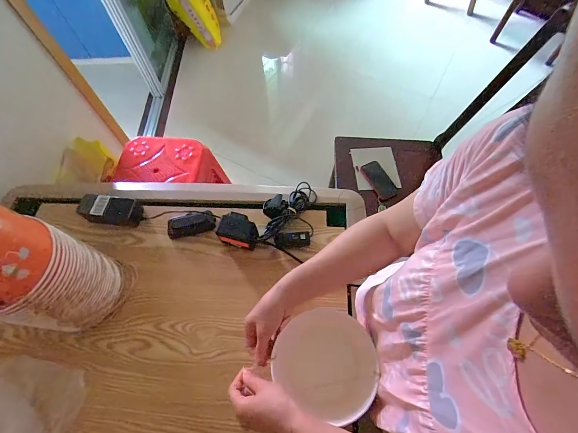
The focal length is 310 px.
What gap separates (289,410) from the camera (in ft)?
1.32

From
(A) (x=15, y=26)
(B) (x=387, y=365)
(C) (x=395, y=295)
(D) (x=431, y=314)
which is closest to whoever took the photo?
(D) (x=431, y=314)

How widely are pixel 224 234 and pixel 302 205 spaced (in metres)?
0.19

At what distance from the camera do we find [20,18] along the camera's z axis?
96.5cm

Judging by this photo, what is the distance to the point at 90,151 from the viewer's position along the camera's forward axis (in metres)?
1.08

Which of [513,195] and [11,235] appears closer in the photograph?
[513,195]

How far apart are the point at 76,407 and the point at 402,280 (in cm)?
62.0

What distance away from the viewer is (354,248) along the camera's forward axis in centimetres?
47.6

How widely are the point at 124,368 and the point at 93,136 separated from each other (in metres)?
1.10

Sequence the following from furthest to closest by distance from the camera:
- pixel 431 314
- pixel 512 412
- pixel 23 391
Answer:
1. pixel 23 391
2. pixel 431 314
3. pixel 512 412

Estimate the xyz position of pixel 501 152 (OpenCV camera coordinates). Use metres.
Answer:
(0.181, -0.055, 0.262)

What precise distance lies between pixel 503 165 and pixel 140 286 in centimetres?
68.4

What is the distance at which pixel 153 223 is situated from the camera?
0.72 m

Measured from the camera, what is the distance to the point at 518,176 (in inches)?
9.76

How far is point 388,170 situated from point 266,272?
71.4 centimetres

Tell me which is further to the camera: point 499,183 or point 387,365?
point 387,365

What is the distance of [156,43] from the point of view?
7.273 ft

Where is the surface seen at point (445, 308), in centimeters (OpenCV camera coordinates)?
(15.4, 9.1, 30.3)

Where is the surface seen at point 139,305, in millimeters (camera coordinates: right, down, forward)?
(-317, 189, 651)

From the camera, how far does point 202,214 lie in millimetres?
723

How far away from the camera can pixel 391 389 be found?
385 millimetres

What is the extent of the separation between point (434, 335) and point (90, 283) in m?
0.56

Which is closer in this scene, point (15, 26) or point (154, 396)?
point (154, 396)
